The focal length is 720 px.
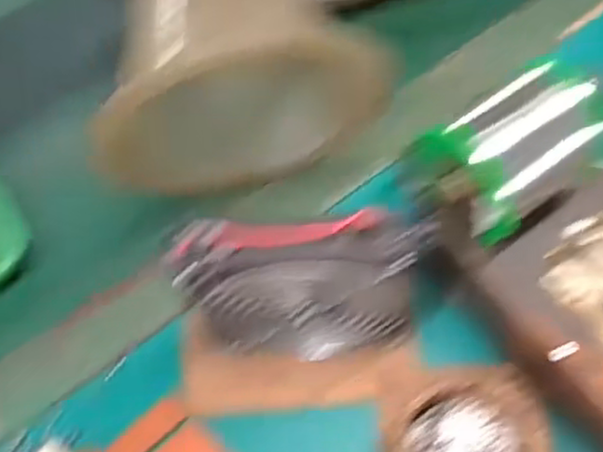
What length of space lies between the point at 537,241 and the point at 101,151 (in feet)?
0.763

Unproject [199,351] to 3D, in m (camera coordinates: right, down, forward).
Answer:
(-0.061, 0.080, 0.450)

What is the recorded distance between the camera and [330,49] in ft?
1.254

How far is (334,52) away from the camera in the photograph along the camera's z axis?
0.383 metres

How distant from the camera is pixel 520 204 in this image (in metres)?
0.363

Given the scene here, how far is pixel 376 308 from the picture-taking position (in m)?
0.404

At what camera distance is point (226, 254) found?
359mm

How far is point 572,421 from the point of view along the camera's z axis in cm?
39.7

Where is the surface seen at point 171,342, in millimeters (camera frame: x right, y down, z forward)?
(-81, 76, 464)

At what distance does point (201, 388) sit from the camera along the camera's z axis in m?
0.440

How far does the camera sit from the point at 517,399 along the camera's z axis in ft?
1.276

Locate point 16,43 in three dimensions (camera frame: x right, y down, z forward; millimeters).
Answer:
(-224, -141, 640)

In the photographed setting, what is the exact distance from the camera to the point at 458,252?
402mm
